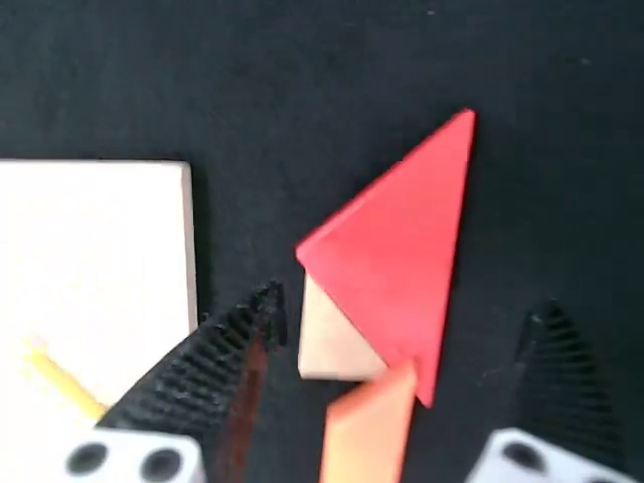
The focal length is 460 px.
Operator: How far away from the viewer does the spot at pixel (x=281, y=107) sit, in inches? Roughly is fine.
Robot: roughly 6 in
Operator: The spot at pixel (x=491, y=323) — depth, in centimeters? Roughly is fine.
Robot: roughly 15 cm
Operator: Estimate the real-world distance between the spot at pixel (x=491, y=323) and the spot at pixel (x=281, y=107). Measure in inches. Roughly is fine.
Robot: roughly 4 in
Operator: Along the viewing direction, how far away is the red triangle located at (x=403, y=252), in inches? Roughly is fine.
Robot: roughly 5 in
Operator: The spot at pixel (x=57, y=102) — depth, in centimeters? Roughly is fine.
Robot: roughly 14 cm
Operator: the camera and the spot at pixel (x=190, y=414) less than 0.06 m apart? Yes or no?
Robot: no
